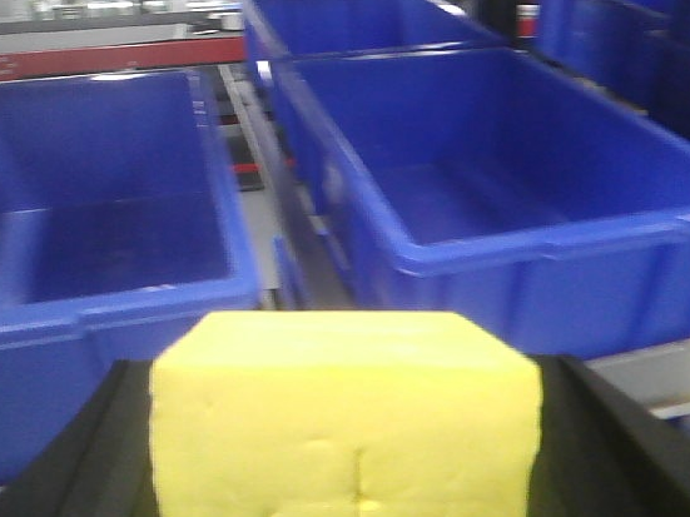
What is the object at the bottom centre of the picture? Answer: A bright yellow gripper part
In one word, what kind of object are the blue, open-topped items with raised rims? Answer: Bins
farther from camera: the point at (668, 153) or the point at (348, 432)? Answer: In this photo, of the point at (668, 153) and the point at (348, 432), the more distant one is the point at (668, 153).
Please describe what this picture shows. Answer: The picture shows several empty blue plastic containers standing on either side of a grey metal rail, with a bright yellow object in the foreground.
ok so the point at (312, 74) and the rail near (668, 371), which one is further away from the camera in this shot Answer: Checking the point at (312, 74) against the rail near (668, 371), the farther from the camera turns out to be the point at (312, 74).
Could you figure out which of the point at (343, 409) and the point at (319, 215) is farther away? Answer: In terms of distance to the camera, between the point at (343, 409) and the point at (319, 215) the larger belongs to the point at (319, 215).
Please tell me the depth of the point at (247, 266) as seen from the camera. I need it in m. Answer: The camera's distance to the point at (247, 266) comes out to 0.466m.
